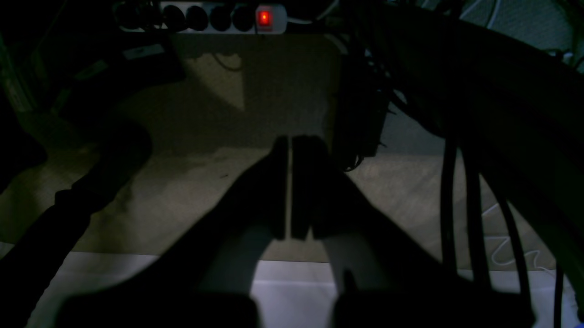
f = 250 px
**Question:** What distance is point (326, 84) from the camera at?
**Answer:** 24.1 inches

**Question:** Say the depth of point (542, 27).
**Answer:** 21.8 inches

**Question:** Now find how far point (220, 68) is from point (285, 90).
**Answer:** 6.6 inches

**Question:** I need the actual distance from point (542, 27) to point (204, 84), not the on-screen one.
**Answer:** 31.8 inches

